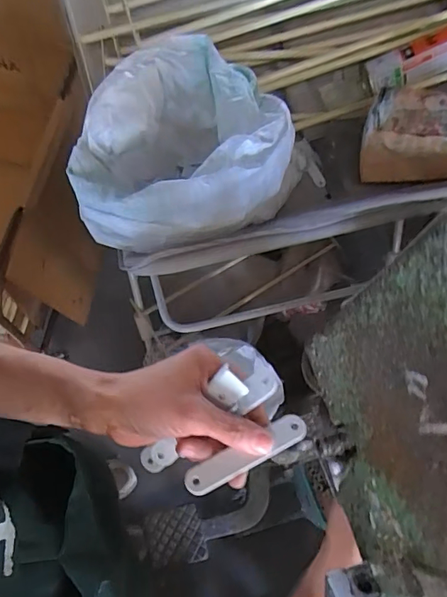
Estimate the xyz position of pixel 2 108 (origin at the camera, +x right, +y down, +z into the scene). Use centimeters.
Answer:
(-73.4, -60.5, 148.5)

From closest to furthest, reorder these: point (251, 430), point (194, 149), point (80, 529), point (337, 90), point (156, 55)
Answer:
point (251, 430)
point (80, 529)
point (156, 55)
point (194, 149)
point (337, 90)

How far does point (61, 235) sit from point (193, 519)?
76.6 centimetres

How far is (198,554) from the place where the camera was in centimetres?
111.8

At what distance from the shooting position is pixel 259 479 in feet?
3.686

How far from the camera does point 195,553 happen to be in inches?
44.05

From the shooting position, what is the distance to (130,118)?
2.038 feet

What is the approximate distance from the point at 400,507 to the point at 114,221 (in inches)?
21.40

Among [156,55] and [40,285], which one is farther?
[40,285]

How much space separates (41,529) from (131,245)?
1.203 feet

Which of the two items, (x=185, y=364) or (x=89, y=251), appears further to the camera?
(x=89, y=251)

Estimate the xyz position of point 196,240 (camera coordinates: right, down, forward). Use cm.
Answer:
(-4.3, -7.0, 61.0)

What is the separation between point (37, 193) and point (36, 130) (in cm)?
62.8

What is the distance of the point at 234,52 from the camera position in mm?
869

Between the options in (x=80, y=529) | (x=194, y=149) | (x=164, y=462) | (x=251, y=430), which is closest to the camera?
(x=251, y=430)

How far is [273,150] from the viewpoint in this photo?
572 millimetres

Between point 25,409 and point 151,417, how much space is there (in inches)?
3.88

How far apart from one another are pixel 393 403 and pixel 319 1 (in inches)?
35.59

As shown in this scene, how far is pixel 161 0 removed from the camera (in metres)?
0.831

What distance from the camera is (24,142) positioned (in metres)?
1.501

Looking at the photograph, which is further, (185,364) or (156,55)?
(156,55)

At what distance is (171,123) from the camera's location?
74.0cm

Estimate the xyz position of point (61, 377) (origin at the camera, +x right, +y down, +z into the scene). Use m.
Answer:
(-0.116, 0.057, 0.311)
